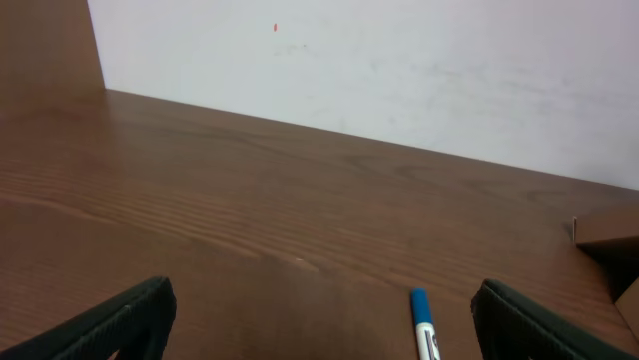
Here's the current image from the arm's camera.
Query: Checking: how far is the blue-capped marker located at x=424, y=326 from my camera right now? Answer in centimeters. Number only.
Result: 26.7
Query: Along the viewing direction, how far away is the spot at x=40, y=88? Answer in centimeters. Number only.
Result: 55.7
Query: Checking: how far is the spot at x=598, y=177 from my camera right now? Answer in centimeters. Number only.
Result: 58.9
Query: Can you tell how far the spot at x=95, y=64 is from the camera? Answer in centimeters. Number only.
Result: 64.2
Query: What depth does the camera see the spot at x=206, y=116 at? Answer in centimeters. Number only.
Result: 62.4
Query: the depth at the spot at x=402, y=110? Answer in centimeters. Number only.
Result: 59.1
